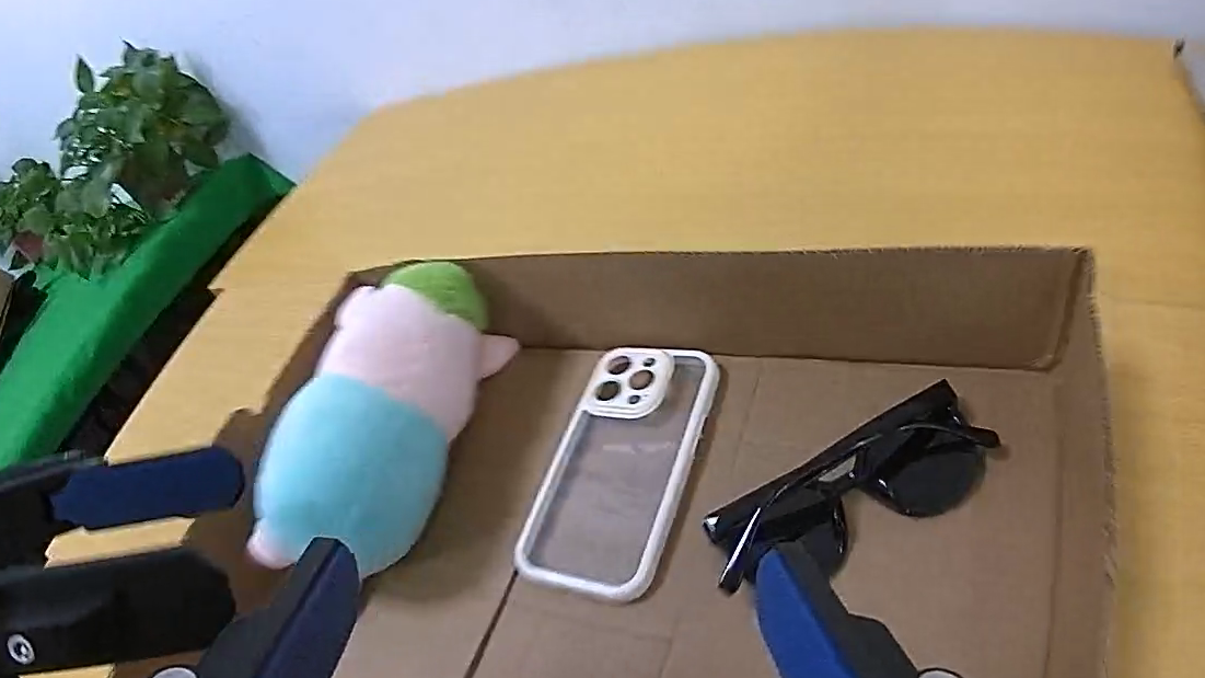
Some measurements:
**Question:** How long is the phone case @ (602, 514) physically?
(A) 13.9cm
(B) 22.8cm
(C) 37.2cm
**Answer:** A

